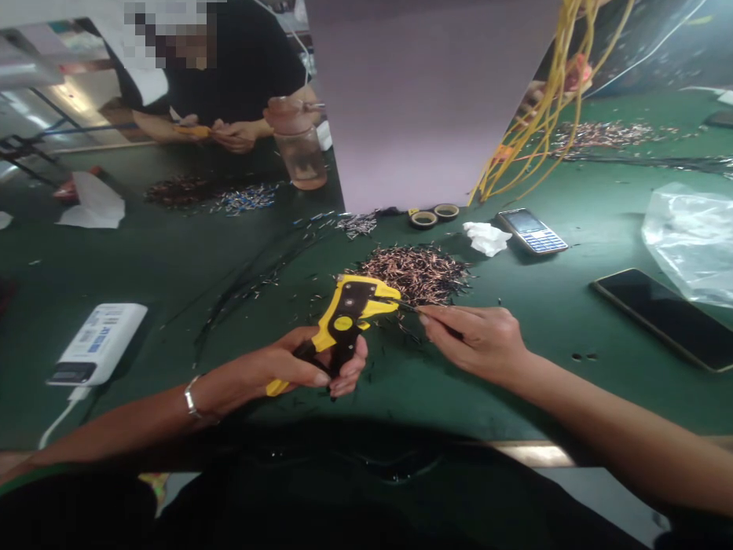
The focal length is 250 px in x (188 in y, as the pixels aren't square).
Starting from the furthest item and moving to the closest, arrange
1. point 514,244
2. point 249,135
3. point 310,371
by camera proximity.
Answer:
point 249,135 → point 514,244 → point 310,371

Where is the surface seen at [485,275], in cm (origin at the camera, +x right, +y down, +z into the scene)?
(18.5, 0.0, 40.0)

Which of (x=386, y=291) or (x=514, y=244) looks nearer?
(x=386, y=291)

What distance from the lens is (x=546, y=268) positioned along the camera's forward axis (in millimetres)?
406

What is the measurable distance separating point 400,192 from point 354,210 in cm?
9.2

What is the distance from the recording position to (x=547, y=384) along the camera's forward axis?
221 millimetres

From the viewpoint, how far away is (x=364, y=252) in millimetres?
435

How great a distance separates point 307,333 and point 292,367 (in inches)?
1.90

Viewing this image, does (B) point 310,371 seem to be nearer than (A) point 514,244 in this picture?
Yes

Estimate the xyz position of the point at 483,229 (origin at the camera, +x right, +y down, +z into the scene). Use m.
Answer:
(0.192, -0.098, 0.422)

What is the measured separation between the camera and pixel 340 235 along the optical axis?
0.458 meters

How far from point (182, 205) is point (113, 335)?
38.6 cm

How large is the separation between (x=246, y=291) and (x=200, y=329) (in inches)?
3.93

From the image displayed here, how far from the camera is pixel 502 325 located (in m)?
0.211

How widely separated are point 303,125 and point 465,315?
18.79 inches

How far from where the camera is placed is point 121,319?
355mm

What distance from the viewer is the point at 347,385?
0.240 metres

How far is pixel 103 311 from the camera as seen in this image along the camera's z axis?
1.187ft

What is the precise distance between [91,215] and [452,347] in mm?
774

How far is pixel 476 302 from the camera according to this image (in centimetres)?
37.1

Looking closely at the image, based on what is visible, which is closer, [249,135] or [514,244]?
[514,244]

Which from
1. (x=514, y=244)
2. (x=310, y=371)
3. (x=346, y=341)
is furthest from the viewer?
(x=514, y=244)

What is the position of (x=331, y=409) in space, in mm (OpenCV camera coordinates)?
(-42, 212, 291)
